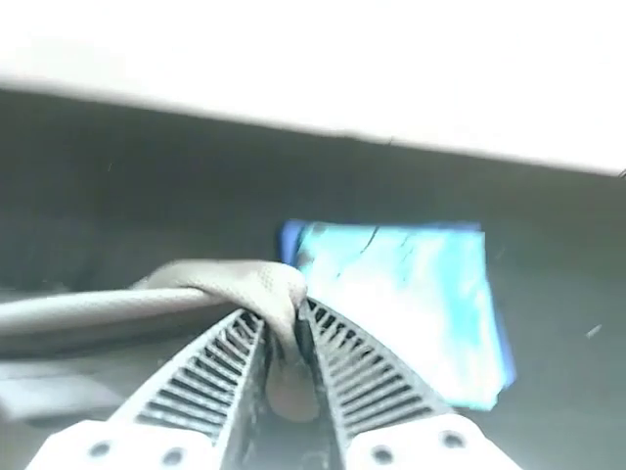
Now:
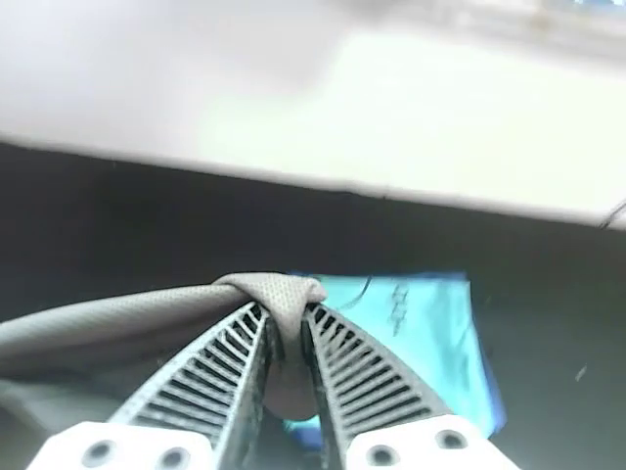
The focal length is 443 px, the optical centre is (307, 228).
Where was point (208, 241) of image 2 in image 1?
[203, 187]
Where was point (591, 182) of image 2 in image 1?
[613, 128]
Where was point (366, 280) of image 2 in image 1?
[373, 229]
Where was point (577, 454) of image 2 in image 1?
[588, 410]
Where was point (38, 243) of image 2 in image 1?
[18, 186]
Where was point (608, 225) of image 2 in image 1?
out of view
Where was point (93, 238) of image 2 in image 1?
[78, 182]
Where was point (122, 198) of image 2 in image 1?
[109, 138]
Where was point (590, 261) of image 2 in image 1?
[607, 213]
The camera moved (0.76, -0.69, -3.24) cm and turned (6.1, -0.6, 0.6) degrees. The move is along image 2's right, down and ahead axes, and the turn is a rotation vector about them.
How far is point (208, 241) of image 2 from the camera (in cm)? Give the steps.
Same point in image 1: (203, 187)
Lens distortion: small
Corrected for the turn = (203, 187) rotated by (-6.1, 0.6, -0.6) degrees = (208, 235)
Disparity in y = 235 − 241 = -6 px, too small to triangulate
Depth by eye ≈ 48.6 cm
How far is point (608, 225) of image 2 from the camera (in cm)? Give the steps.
Same point in image 1: out of view, so can't triangulate
Depth by eye ≈ 58.7 cm
